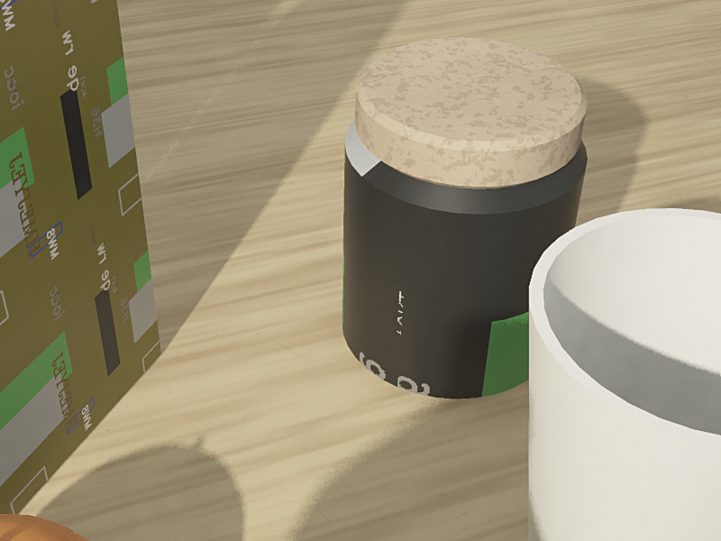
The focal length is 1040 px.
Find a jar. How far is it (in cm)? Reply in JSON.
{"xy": [455, 209], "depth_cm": 28.3}
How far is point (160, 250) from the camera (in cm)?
39.3
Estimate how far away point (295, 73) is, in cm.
50.8
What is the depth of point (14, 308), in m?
0.266
